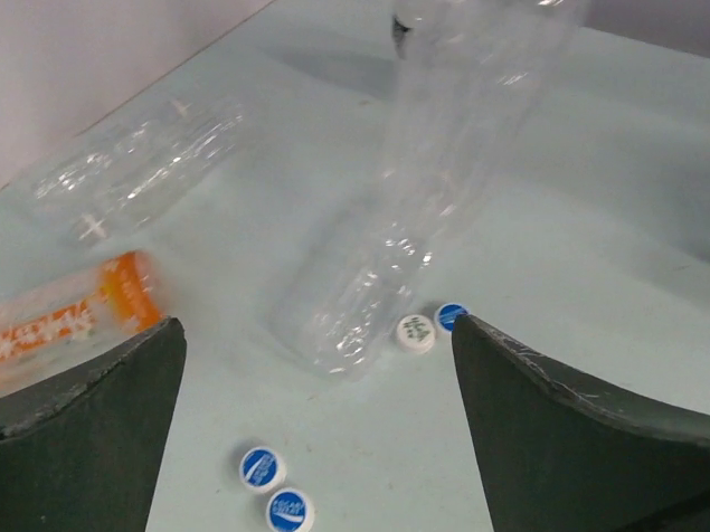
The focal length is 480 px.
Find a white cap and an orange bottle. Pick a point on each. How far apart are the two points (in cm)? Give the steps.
White cap: pixel (290, 511), depth: about 30.9 cm
Orange bottle: pixel (96, 306), depth: about 37.5 cm
Offset in the image plane: about 20.1 cm
Depth offset = 37.5 - 30.9 = 6.6 cm
Total distance = sqrt(offset in the image plane^2 + depth offset^2) = sqrt(20.1^2 + 6.6^2) = 21.2 cm
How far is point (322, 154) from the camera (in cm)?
51.6
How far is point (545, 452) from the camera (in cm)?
8.6
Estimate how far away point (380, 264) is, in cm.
42.5
